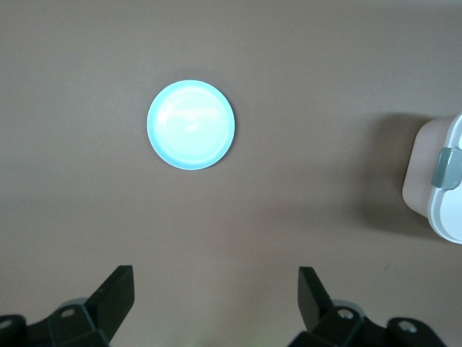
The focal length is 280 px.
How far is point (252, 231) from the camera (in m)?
0.632
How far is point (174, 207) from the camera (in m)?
0.631
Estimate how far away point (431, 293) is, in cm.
63.4
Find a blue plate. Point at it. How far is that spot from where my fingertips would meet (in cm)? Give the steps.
Where the fingertips would meet: pixel (215, 282), depth ~ 16.4 cm
Blue plate: pixel (190, 115), depth ~ 59.2 cm
Ahead = object depth - fingertip depth = 59.2 - 16.4 = 42.8 cm
Right of the fingertips ~ -8.1 cm
Down from the fingertips ~ -19.2 cm
Straight-line distance = sqrt(ahead**2 + right**2 + down**2) = sqrt(42.8**2 + (-8.1)**2 + (-19.2)**2) = 47.6 cm
